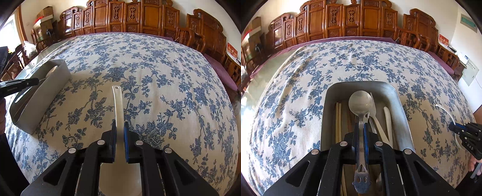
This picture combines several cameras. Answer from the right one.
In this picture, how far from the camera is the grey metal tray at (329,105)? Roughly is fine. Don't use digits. one hundred fifty-six millimetres
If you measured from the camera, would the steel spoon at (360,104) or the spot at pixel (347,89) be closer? the steel spoon at (360,104)
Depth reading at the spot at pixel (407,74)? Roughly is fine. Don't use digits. two hundred eighty-eight millimetres
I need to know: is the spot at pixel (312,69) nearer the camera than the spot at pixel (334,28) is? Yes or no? yes
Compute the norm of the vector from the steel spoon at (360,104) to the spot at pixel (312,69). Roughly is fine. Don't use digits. two hundred fifty millimetres
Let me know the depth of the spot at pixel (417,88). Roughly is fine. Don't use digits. two hundred fifty-three millimetres
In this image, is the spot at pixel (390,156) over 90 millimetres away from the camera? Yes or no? no
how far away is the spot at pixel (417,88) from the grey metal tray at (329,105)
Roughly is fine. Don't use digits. two hundred fifty-six millimetres
